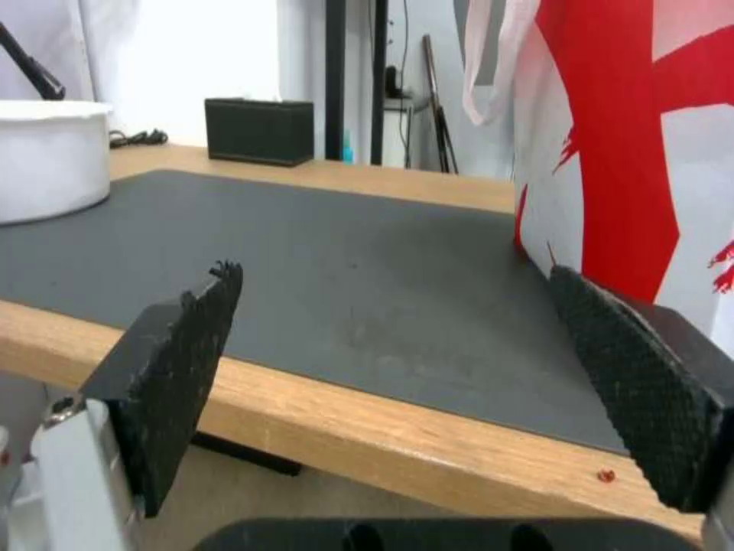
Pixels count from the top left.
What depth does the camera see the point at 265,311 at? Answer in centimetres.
31.6 centimetres
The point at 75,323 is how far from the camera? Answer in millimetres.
294 millimetres
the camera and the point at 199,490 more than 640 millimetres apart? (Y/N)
Y
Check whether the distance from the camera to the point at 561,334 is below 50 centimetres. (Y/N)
Y
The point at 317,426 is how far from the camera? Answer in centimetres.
23.1 centimetres
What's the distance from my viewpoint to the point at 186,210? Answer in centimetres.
50.9 centimetres
